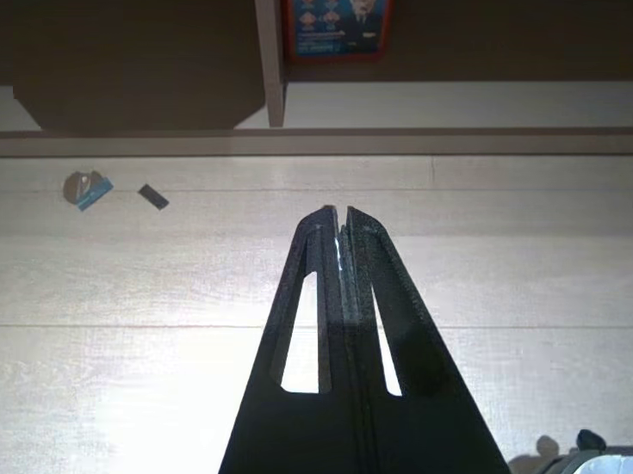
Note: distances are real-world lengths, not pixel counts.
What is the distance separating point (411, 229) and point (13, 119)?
0.57 meters

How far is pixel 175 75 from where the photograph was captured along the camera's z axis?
775 mm

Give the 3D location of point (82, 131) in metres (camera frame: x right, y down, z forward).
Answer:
(-0.319, -0.144, 0.752)

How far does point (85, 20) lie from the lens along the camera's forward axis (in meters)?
0.80

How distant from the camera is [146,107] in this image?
76.1 cm

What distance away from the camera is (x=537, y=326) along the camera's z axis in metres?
0.73

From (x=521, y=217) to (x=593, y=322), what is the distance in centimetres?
16.6

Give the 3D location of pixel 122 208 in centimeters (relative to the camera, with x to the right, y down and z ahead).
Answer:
(-27.5, -4.0, 78.5)

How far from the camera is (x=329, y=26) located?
2.389 ft

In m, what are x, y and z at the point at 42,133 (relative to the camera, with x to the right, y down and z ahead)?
(-0.374, -0.141, 0.750)

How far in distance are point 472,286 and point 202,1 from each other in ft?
1.82

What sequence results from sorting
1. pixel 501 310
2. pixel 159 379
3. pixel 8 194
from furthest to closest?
pixel 8 194
pixel 501 310
pixel 159 379

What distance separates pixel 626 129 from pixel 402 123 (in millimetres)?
297

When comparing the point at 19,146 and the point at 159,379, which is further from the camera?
the point at 19,146

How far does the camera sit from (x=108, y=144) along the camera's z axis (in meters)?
0.78

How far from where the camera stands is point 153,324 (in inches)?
28.49

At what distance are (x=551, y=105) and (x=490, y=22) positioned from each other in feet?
0.49

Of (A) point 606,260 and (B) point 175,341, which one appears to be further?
(A) point 606,260

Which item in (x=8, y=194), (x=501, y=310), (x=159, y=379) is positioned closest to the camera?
(x=159, y=379)

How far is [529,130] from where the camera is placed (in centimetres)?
76.1

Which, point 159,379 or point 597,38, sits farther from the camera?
point 597,38

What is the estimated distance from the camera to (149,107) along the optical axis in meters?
0.76

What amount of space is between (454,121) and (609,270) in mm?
288
